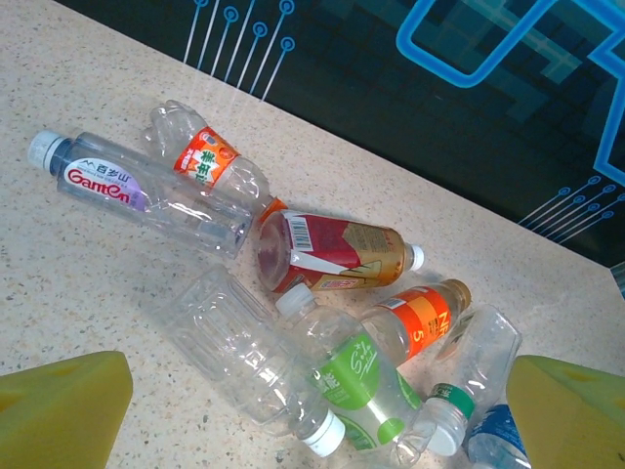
What's the depth to pixel <558, 249>, in centimeters? Answer: That's 68.4 centimeters.
Which object, pixel <540, 210> or pixel <449, 313>, has more distance to the camera? Answer: It's pixel <540, 210>.
Roughly how far is pixel <164, 352> from pixel <427, 314> in the actual scene, in centimeters? Answer: It comes to 23.1 centimeters.
Okay, how far behind pixel <164, 352> does pixel <427, 314> sit, in centimeters? Answer: Pixel <427, 314> sits 6.4 centimeters further back.
